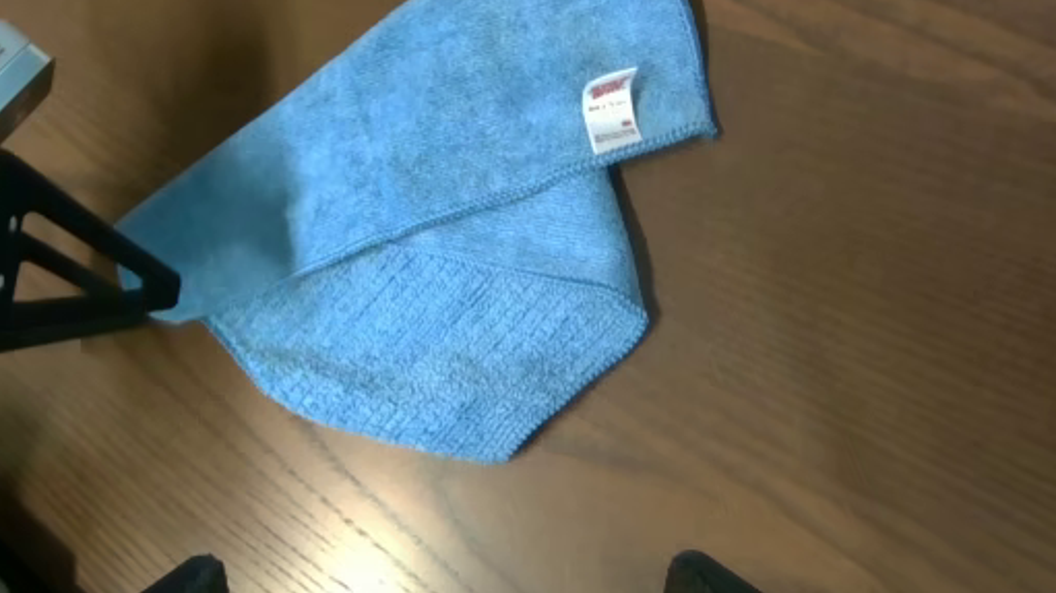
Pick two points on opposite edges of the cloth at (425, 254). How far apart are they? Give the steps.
Actual span ≈ 24.6 cm
Edge pixels: (257, 383), (698, 46)
Apparent span = √((698 - 257)² + (383 - 46)²) = 555 px
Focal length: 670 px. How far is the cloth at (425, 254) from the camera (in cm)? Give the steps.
Depth = focal length × actual span / apparent span = 670 × 24.6 / 555 = 29.7 cm
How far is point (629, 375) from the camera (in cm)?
27.3
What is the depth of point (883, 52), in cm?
25.9
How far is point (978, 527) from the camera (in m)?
0.23
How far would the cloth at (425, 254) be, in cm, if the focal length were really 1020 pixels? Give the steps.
Depth = focal length × actual span / apparent span = 1020 × 24.6 / 555 = 45.2 cm
